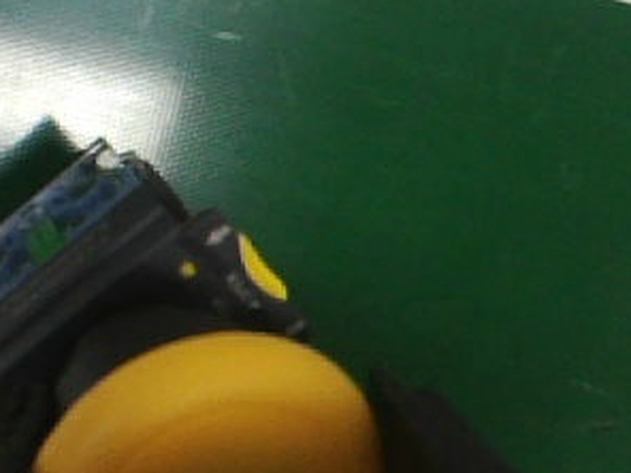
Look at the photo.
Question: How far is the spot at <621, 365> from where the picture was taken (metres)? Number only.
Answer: 0.237

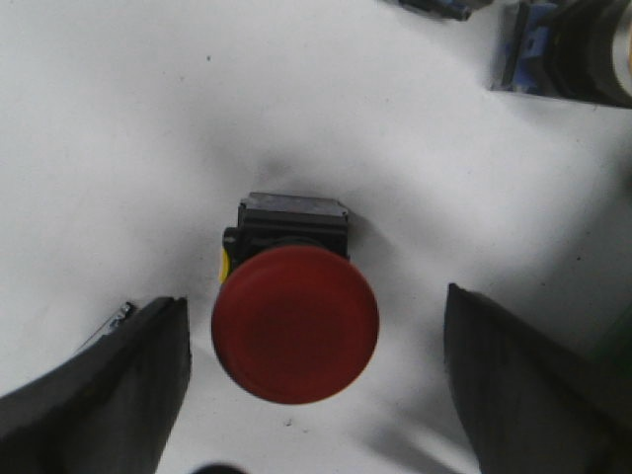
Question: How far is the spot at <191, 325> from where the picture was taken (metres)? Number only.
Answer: 0.190

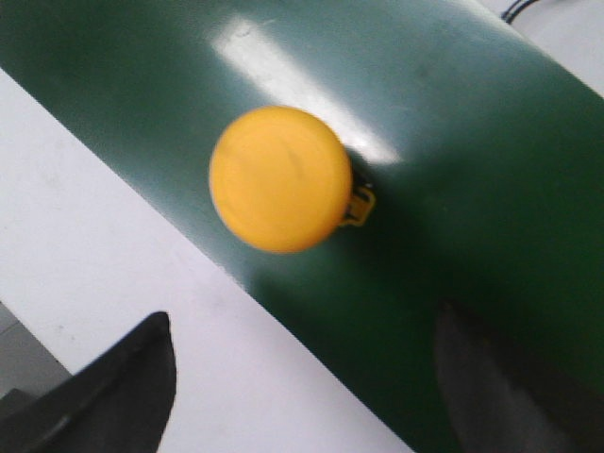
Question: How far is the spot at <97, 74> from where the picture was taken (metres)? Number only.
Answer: 0.194

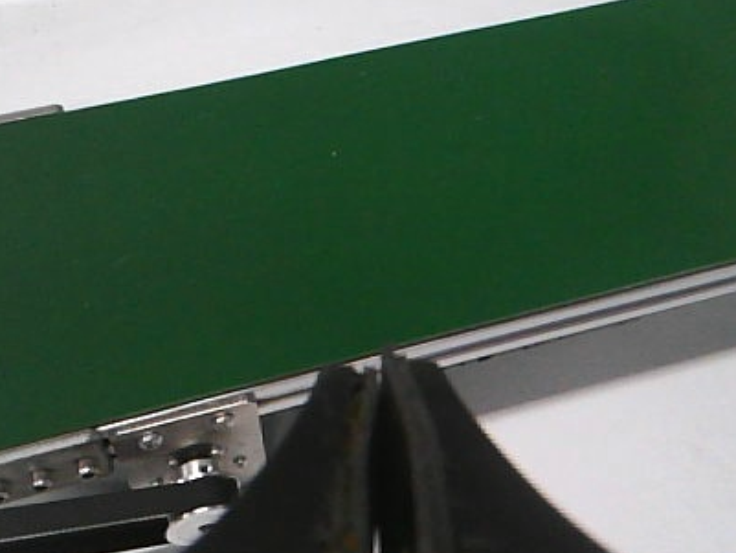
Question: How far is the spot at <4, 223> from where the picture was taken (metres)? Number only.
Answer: 0.354

